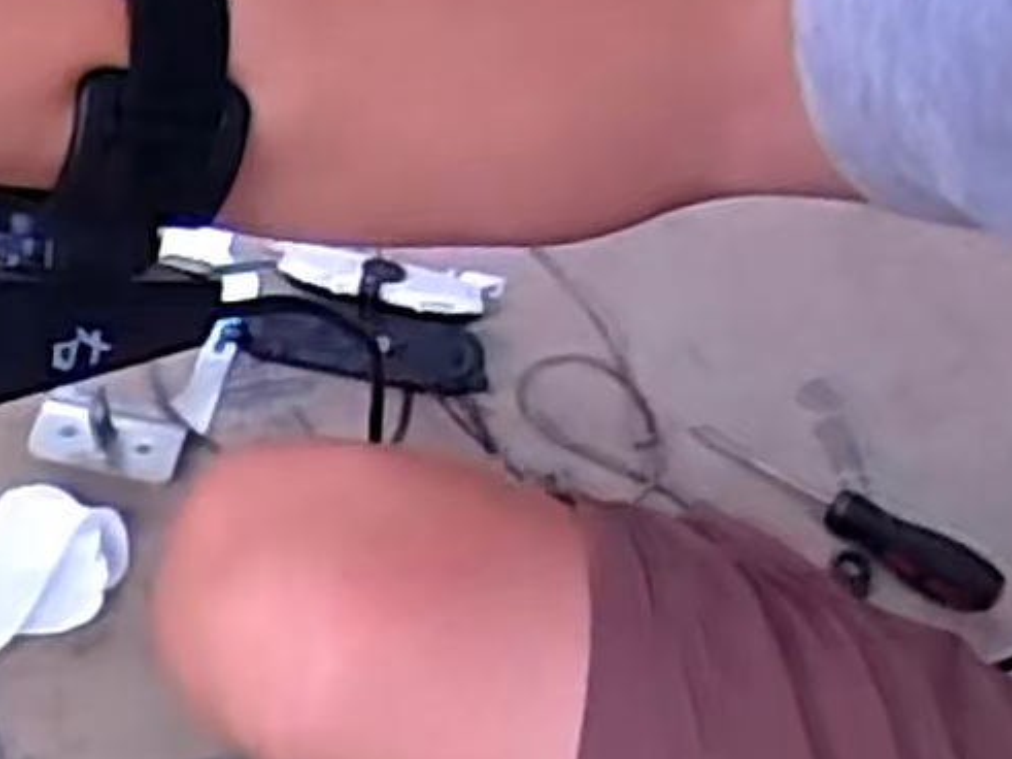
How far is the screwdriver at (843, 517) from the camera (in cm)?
98.8
